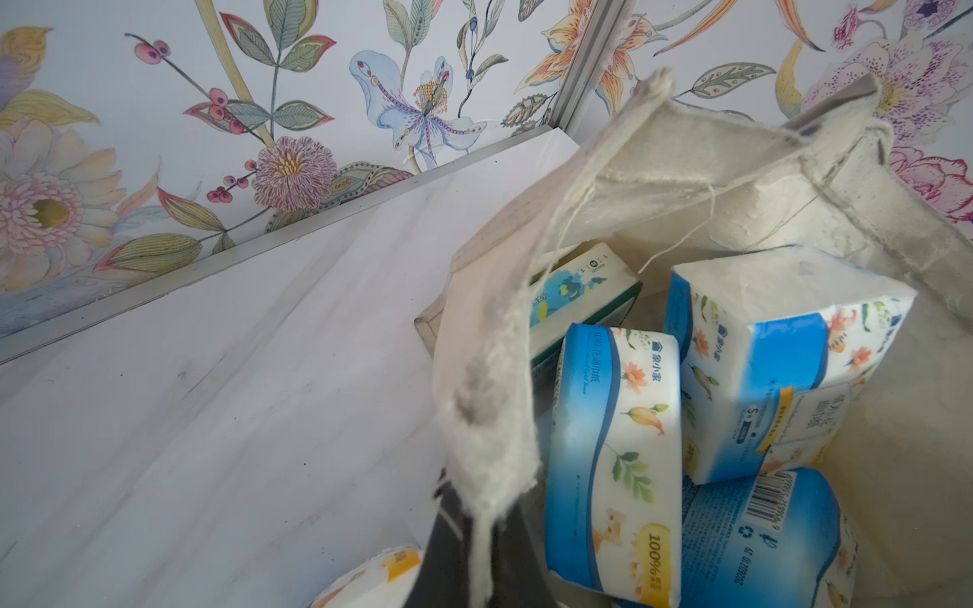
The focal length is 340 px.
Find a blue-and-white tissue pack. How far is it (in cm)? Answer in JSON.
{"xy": [785, 321], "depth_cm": 17.9}
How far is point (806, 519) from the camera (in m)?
0.20
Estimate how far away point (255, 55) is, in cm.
27.4
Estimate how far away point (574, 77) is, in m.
0.57
